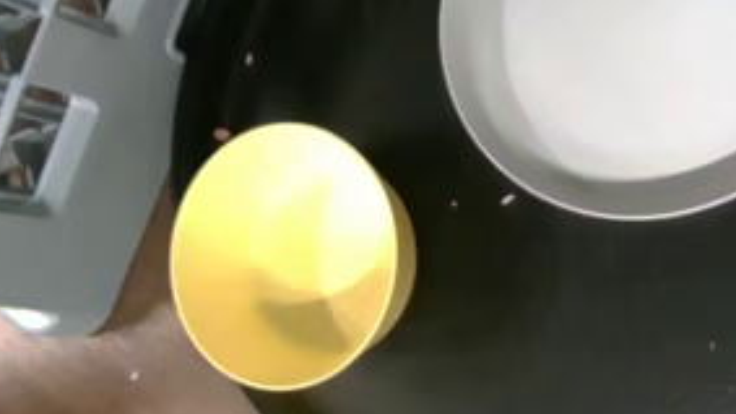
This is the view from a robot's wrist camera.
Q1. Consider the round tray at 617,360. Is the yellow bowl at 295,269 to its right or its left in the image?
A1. left

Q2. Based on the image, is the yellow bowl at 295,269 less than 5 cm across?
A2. No

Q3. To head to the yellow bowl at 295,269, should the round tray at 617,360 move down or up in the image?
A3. up

